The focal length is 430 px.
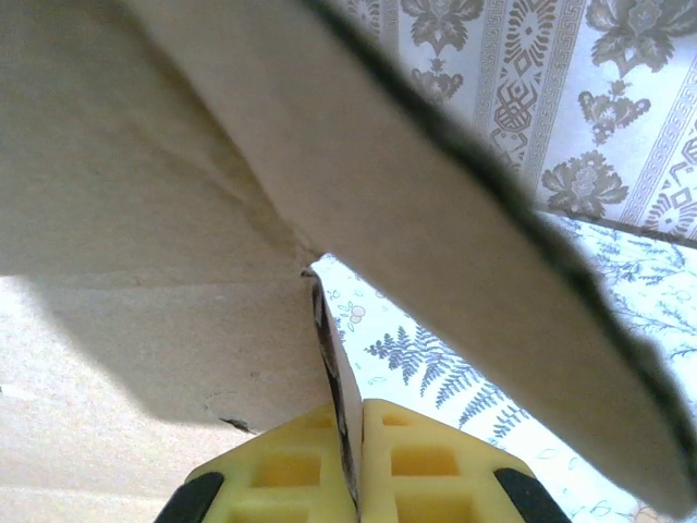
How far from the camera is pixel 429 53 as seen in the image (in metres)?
0.36

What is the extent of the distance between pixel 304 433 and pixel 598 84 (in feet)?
1.14

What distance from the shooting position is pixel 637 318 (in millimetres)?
302

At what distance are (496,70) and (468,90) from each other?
29 mm

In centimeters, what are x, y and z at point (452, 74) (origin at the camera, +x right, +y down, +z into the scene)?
(8.7, -16.1, 36.6)

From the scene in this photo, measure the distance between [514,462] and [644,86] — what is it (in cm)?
33.7

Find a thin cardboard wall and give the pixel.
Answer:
(332, 349)

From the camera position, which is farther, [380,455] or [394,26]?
[394,26]

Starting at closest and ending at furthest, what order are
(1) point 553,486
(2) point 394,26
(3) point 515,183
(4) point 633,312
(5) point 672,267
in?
(1) point 553,486 → (4) point 633,312 → (5) point 672,267 → (2) point 394,26 → (3) point 515,183

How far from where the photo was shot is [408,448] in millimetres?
72

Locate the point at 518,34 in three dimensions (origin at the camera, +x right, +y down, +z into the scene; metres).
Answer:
(0.127, -0.172, 0.319)

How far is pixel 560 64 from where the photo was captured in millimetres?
319

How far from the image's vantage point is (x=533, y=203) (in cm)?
40.5

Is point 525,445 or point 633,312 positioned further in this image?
point 633,312

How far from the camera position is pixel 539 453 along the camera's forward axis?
24.6 centimetres

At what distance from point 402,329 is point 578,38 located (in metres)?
0.24

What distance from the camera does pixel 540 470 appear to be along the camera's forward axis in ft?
0.79

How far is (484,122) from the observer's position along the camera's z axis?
14.95 inches
